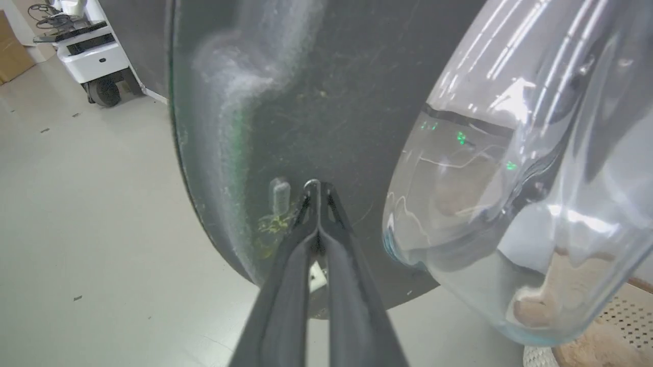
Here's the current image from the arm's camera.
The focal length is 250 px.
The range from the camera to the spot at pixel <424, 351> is 48.9 cm.
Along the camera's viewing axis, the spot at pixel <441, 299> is 55.6 cm out.
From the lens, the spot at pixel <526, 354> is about 44.3 cm away.
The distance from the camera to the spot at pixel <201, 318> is 54.0 cm.
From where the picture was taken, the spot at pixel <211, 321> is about 53.8 cm away.
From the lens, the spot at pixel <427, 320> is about 53.0 cm away.
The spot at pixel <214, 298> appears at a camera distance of 56.5 cm.
